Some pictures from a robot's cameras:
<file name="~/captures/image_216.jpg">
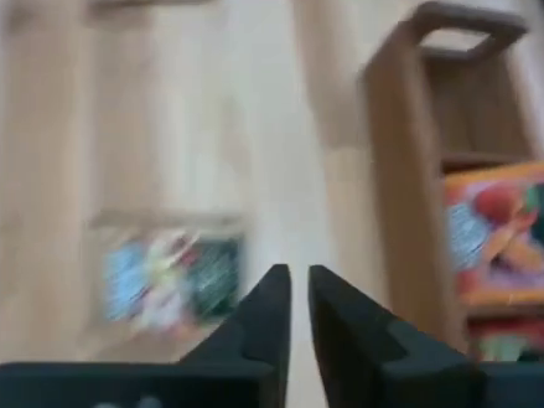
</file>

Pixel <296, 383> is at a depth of 19.9 centimetres.
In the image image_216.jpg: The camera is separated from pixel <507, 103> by 24.0 centimetres.
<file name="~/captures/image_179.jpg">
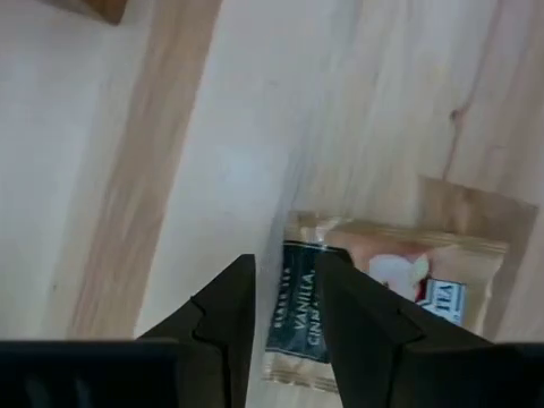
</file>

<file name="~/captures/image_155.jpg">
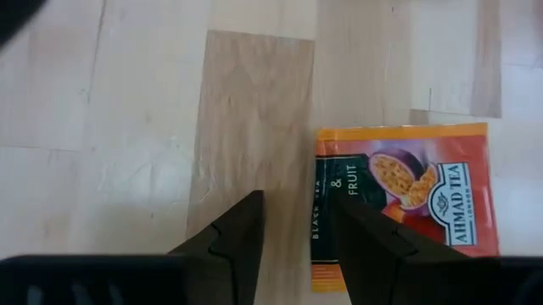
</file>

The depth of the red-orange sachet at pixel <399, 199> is 10.9 centimetres.
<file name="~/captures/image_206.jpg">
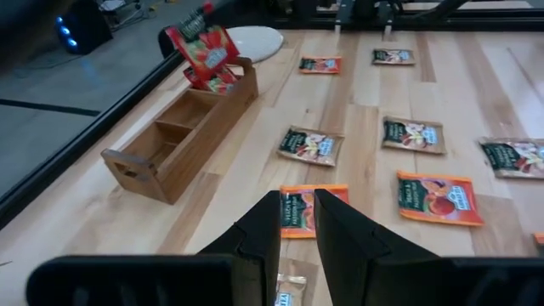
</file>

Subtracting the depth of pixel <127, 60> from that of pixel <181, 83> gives -217.8 centimetres.
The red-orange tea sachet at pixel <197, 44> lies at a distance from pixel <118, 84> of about 239.0 centimetres.
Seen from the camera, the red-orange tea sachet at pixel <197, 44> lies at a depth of 35.5 centimetres.
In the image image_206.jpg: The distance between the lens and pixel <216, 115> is 36.0 centimetres.
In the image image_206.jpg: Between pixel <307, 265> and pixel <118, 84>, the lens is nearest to pixel <307, 265>.
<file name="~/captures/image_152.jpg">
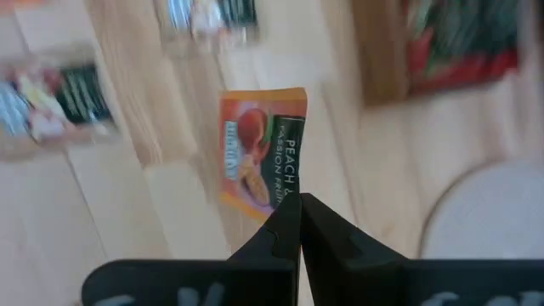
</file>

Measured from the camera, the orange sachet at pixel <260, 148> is 13.8 centimetres away.
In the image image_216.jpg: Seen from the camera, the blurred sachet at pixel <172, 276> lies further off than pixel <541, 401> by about 15.9 centimetres.
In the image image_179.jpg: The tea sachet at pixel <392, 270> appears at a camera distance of 13.2 centimetres.
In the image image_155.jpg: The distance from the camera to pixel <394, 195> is 10.9 centimetres.
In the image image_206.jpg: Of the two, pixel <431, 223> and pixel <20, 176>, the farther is pixel <20, 176>.
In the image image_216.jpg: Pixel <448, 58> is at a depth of 25.3 centimetres.
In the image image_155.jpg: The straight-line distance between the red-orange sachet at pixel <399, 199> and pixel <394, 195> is 0.3 centimetres.
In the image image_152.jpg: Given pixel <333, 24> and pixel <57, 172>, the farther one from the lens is pixel <333, 24>.
